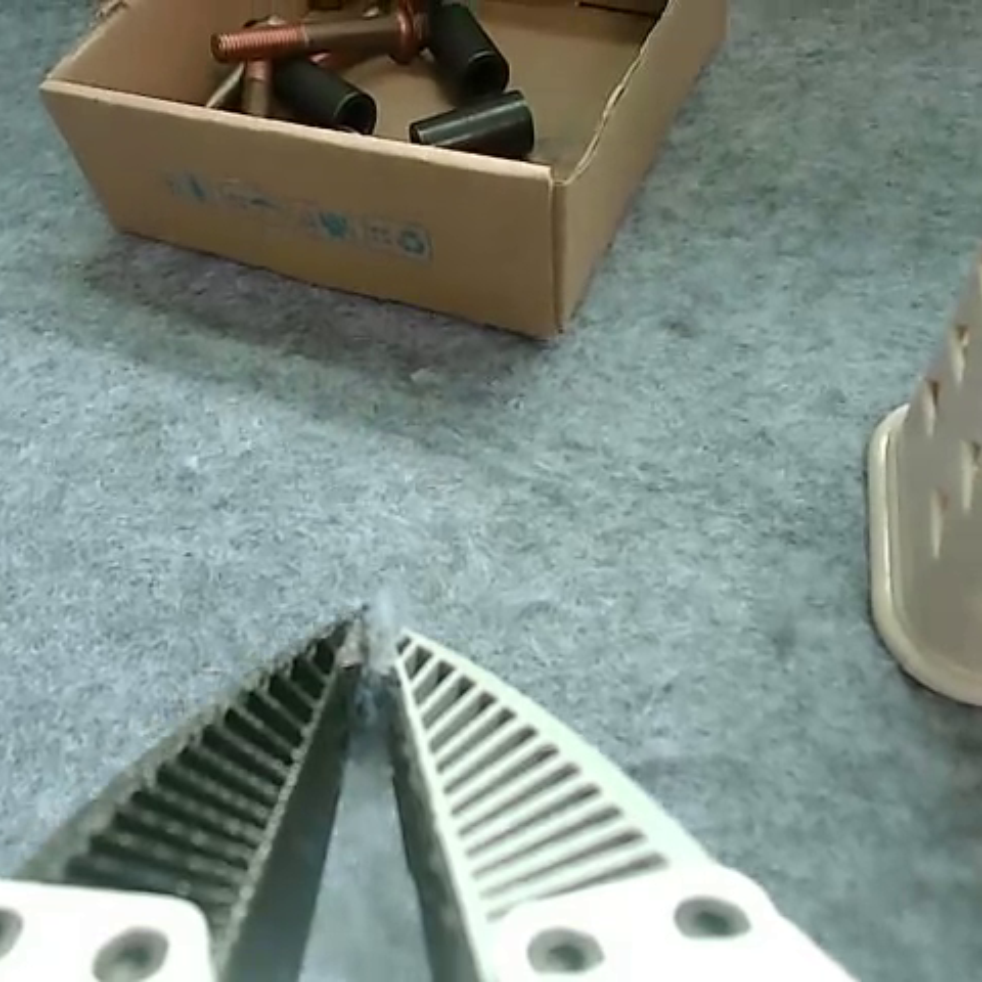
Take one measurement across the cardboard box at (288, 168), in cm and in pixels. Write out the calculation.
Actual size ≈ 16.1 cm
Edges: (82, 168), (645, 168)
Size in the image = 645 − 82 = 563 px
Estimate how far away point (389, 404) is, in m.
0.238
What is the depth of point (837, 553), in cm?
19.7
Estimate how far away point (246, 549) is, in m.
0.220
